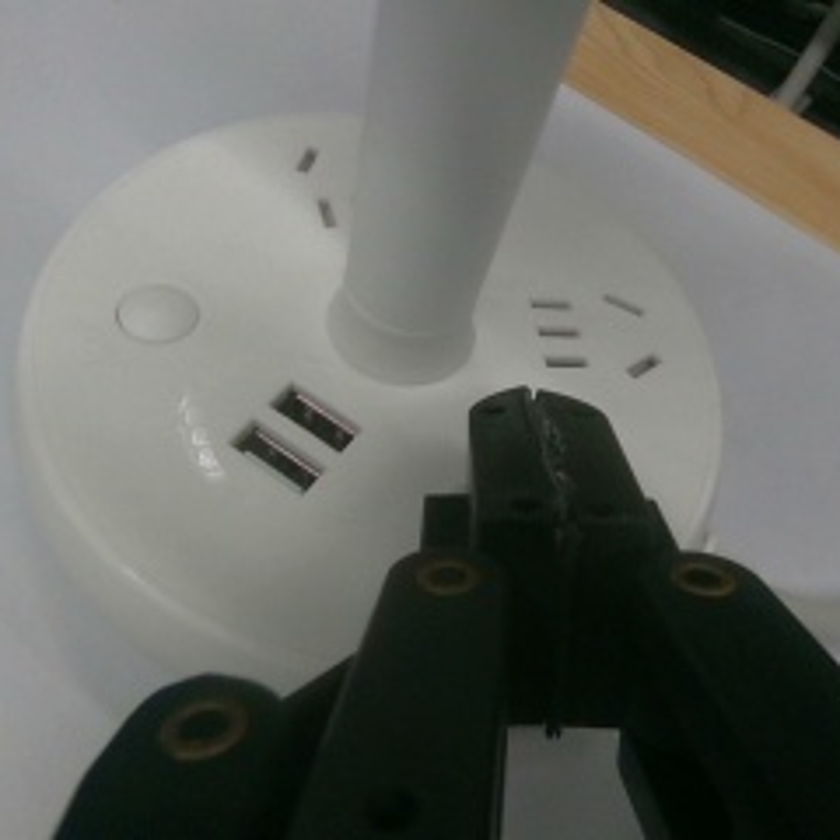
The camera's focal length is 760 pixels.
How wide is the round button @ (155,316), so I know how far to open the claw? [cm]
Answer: Approx. 1.2 cm
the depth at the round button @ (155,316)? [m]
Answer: Approx. 0.117 m
